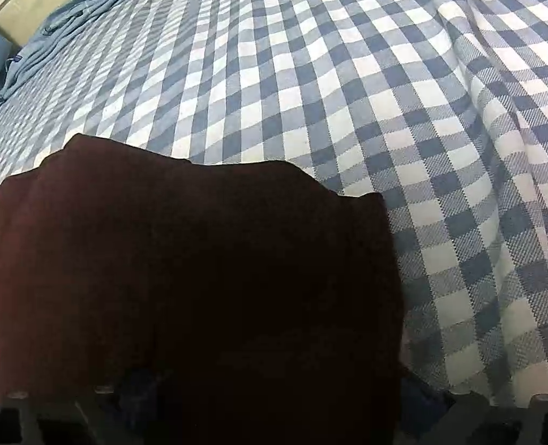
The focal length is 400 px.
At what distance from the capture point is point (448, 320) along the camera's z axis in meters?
0.15

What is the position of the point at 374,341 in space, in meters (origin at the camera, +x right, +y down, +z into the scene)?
(0.036, 0.043, 0.137)

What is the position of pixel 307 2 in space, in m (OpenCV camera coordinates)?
(0.034, -0.237, 0.381)

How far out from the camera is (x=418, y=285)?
162 mm

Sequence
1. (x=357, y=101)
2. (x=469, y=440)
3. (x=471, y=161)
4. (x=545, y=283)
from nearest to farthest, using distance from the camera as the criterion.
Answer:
(x=469, y=440) < (x=545, y=283) < (x=471, y=161) < (x=357, y=101)

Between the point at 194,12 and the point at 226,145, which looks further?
the point at 194,12

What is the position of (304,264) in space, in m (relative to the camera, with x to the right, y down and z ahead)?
(0.012, 0.016, 0.155)

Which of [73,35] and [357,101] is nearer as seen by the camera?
[357,101]

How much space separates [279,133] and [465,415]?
0.724 feet

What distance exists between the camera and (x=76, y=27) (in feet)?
2.96

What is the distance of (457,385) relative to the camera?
13.3 cm

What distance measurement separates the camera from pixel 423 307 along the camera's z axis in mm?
156

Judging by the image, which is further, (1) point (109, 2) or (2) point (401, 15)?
(1) point (109, 2)

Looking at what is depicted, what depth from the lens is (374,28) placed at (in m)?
0.30

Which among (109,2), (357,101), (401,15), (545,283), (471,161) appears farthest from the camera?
(109,2)

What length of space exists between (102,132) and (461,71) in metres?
0.35

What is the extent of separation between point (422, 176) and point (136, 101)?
0.33m

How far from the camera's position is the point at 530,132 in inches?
7.10

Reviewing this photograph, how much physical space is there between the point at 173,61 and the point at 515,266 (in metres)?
0.41

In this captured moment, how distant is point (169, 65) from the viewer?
427mm

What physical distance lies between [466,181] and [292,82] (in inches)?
6.42

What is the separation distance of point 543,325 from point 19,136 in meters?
0.76

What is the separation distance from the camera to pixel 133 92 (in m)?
0.43
